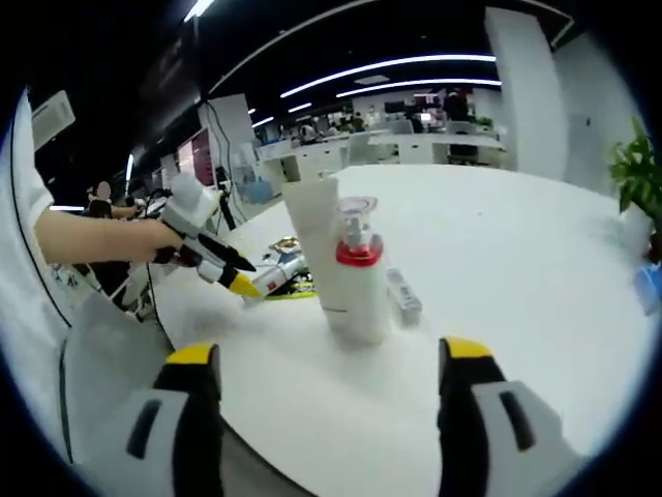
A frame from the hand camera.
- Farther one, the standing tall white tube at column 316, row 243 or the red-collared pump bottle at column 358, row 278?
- the standing tall white tube
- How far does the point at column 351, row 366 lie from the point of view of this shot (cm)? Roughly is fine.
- 22 cm
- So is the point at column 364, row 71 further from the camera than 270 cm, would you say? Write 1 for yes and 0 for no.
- 1
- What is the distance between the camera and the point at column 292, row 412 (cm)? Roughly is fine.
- 18 cm
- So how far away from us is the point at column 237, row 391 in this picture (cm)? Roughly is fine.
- 20 cm
